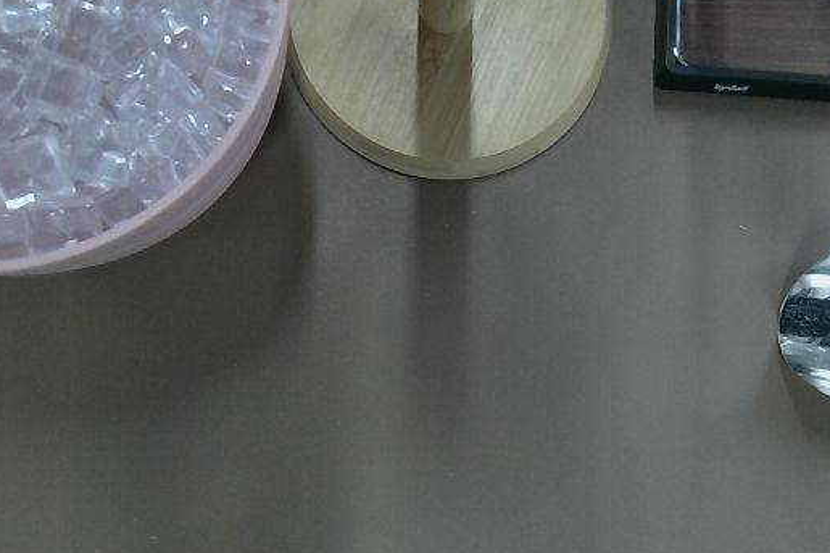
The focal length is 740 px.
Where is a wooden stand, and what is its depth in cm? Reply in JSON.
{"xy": [444, 76], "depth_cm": 33.5}
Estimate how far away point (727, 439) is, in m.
0.340
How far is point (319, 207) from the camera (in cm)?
33.7
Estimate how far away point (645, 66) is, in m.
0.352
